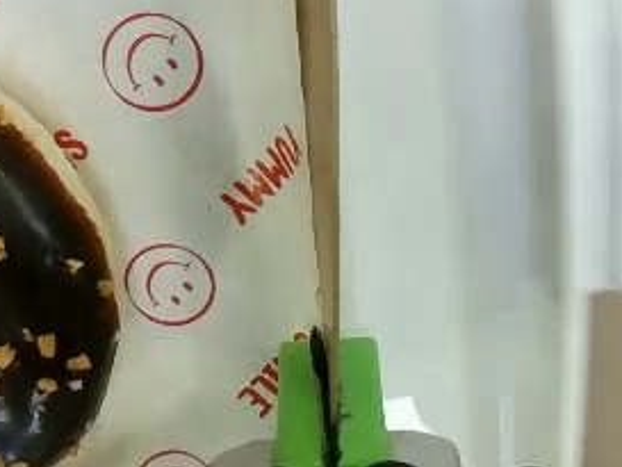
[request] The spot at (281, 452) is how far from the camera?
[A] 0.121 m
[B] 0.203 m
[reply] A
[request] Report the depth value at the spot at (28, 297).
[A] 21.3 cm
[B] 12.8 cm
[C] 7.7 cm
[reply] B
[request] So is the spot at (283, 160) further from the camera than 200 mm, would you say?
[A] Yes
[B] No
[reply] B
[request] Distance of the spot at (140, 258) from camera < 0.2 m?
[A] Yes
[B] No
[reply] A
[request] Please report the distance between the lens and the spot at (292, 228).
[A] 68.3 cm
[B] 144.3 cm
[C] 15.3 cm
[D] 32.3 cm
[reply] C
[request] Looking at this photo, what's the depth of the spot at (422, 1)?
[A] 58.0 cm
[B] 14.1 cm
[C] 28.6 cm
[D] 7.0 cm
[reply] B
